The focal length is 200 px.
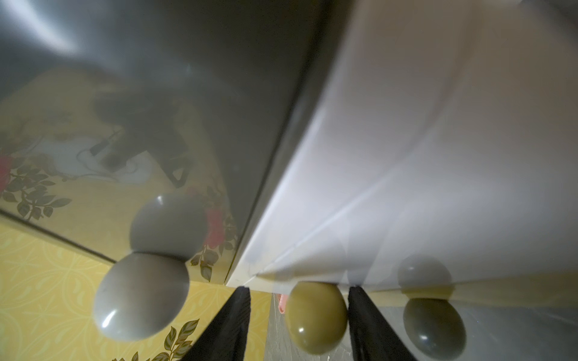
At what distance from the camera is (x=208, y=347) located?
6.5 cm

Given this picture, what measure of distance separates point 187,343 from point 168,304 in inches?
25.02

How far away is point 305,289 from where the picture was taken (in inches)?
3.79

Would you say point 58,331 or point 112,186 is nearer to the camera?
point 112,186

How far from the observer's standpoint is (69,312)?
0.50m

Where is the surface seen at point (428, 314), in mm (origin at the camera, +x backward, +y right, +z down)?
(-108, 71, 66)

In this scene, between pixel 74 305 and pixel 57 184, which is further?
pixel 74 305

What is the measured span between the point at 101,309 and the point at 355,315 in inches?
3.58

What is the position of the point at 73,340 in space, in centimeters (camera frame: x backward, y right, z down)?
(-47.5, -51.9, 34.6)

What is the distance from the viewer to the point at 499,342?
112 mm

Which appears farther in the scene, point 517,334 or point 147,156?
point 517,334

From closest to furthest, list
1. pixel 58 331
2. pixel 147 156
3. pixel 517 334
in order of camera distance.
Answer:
pixel 147 156 < pixel 517 334 < pixel 58 331

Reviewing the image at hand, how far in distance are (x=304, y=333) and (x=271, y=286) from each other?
0.185 feet

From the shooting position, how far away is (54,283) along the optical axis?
1.675ft

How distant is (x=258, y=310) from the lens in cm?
63.1

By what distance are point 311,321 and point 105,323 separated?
7.5 cm

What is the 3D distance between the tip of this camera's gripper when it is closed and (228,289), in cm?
62.8

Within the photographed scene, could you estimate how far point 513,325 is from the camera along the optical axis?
10.9 centimetres

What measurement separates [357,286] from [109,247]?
0.11 m

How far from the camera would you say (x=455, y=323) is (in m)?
0.10

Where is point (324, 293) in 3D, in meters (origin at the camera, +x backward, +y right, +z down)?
(-0.094, 0.014, 0.048)

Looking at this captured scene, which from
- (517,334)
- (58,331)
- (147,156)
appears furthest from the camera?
(58,331)

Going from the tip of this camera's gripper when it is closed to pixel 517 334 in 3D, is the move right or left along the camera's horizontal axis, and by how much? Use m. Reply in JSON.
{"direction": "right", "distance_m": 0.116}

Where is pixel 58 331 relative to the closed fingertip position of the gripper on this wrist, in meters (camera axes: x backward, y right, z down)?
(-0.380, -0.555, 0.277)

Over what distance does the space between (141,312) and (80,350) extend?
2.224 ft

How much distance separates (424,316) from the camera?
10.8 centimetres

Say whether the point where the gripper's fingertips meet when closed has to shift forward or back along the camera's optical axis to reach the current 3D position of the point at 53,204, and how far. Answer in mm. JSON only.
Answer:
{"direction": "back", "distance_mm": 39}
